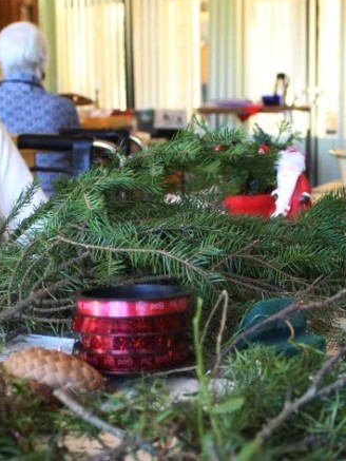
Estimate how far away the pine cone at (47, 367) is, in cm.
62.5
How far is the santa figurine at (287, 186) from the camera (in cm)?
136.0
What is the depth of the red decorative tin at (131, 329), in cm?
67.9
